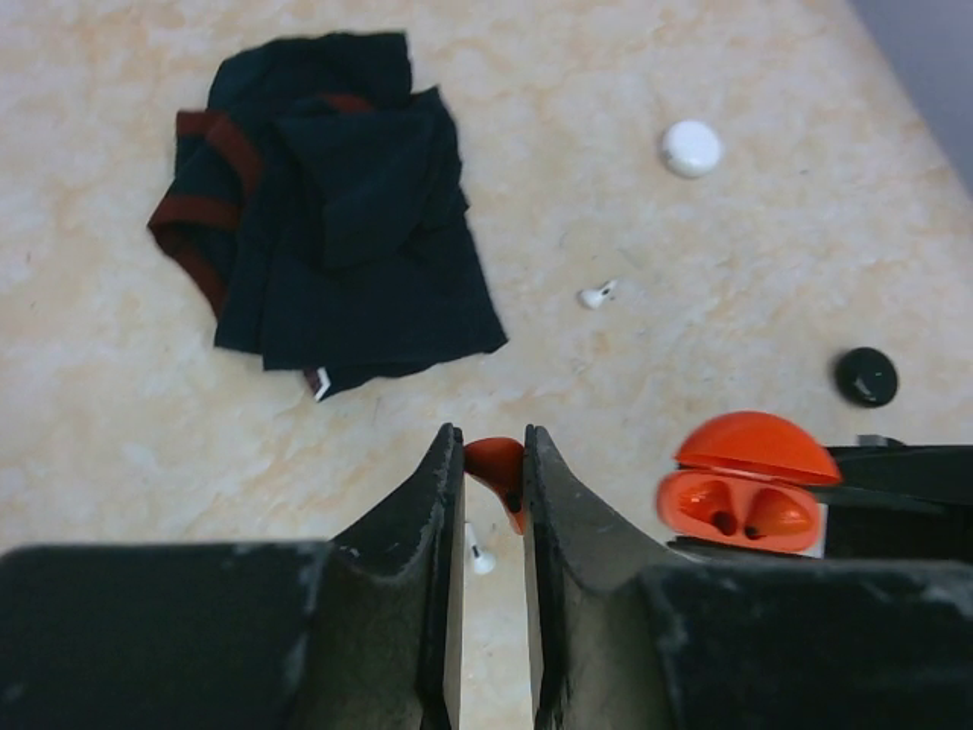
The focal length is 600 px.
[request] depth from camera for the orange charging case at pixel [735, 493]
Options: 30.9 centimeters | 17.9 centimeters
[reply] 17.9 centimeters
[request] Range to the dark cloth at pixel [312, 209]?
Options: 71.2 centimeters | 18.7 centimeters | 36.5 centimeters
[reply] 36.5 centimeters
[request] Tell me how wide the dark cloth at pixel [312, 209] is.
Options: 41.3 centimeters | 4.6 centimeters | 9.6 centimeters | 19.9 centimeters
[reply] 19.9 centimeters
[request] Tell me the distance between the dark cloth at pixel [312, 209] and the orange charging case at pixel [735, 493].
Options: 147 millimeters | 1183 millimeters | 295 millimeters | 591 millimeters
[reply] 295 millimeters
